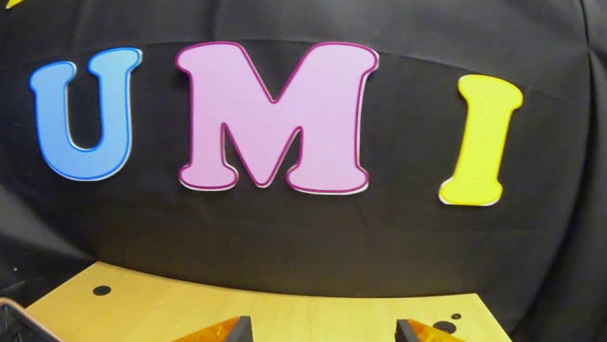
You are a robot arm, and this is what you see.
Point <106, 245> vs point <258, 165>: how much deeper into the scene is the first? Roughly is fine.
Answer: 10 cm
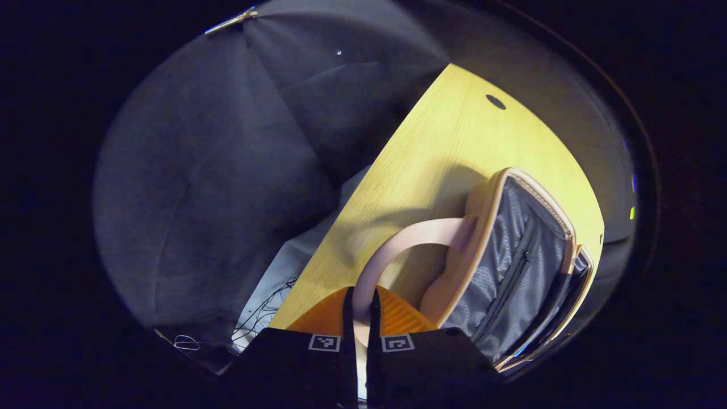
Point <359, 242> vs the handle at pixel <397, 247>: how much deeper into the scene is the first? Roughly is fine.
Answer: 5 cm
